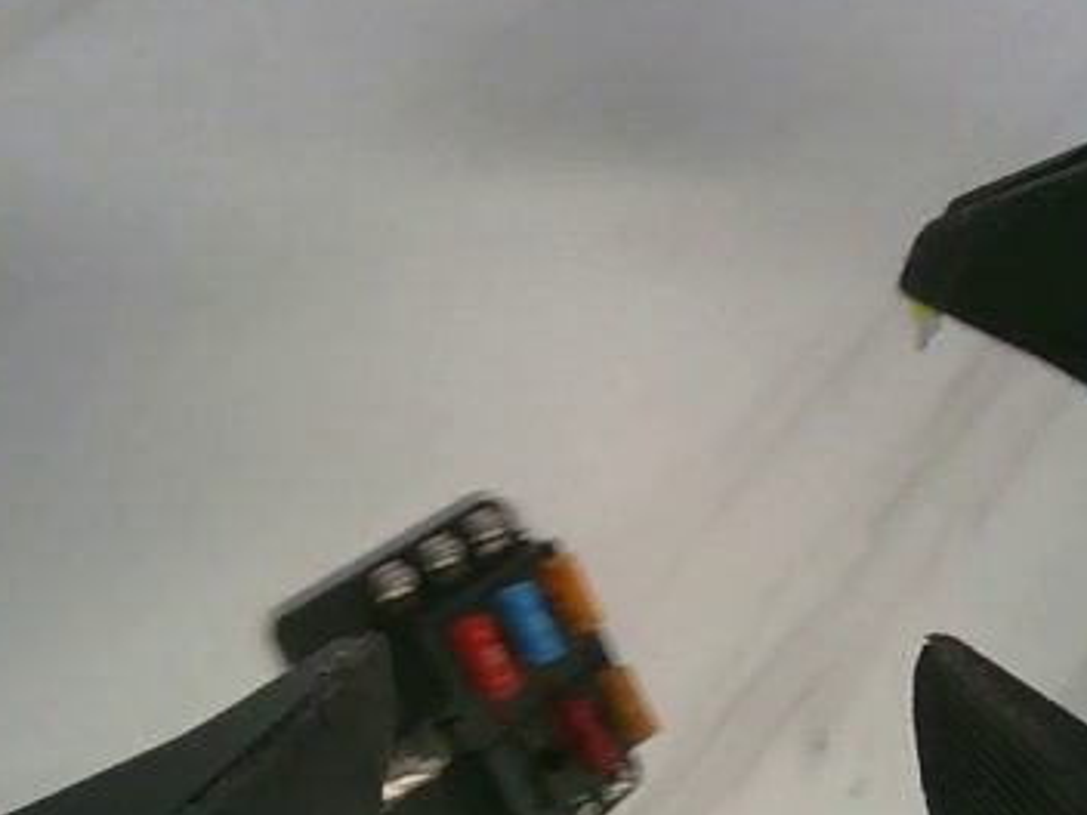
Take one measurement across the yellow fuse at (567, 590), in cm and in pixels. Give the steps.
True size ≈ 2.1 cm
Endpoints: (550, 555), (589, 633)
Apparent size = √((589 − 550)² + (633 − 555)²) = 87 px
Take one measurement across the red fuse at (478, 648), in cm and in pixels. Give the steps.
True size ≈ 2.0 cm
Endpoints: (465, 619), (503, 700)
Apparent size = √((503 − 465)² + (700 − 619)²) = 89 px
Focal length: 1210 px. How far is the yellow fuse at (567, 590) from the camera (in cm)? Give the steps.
Depth = focal length × true size ÷ apparent size = 1210 × 2.1 ÷ 87 = 29.2 cm
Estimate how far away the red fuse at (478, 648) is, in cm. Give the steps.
Depth = focal length × true size ÷ apparent size = 1210 × 2.0 ÷ 89 = 27.2 cm
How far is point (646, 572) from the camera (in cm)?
34.2
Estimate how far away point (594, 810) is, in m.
0.30
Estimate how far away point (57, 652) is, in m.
0.24
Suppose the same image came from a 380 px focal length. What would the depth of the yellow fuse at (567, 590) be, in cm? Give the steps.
Depth = focal length × true size ÷ apparent size = 380 × 2.1 ÷ 87 = 9.2 cm
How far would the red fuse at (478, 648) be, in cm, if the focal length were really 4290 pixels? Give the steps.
Depth = focal length × true size ÷ apparent size = 4290 × 2.0 ÷ 89 = 96.4 cm
